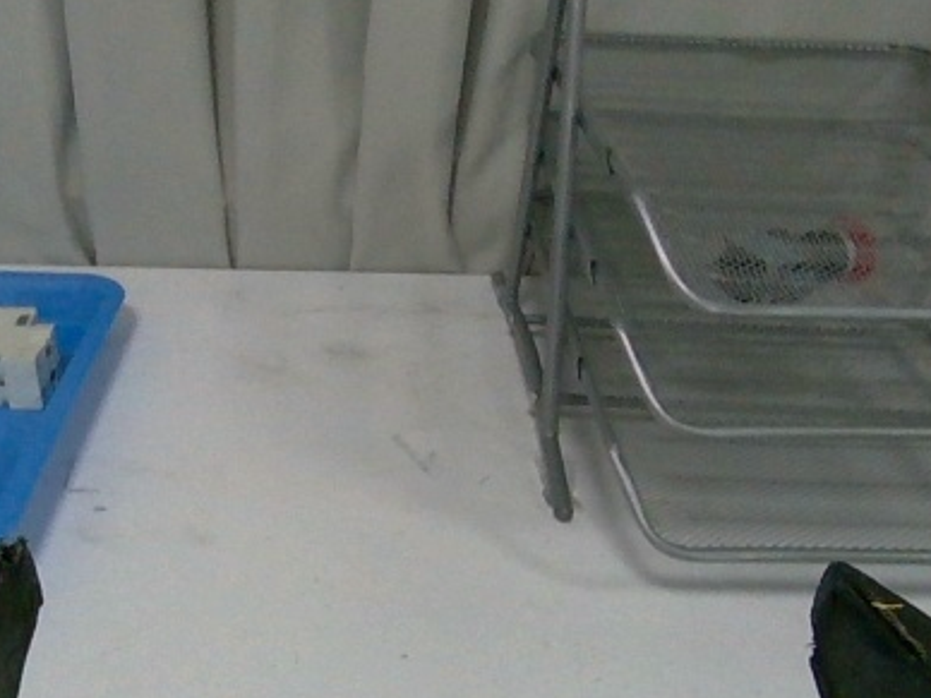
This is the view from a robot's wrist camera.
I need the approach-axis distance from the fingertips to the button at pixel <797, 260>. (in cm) 29.9 cm
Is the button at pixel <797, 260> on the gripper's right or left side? Right
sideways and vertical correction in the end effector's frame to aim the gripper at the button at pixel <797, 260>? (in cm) Right by 19.7 cm and down by 10.2 cm
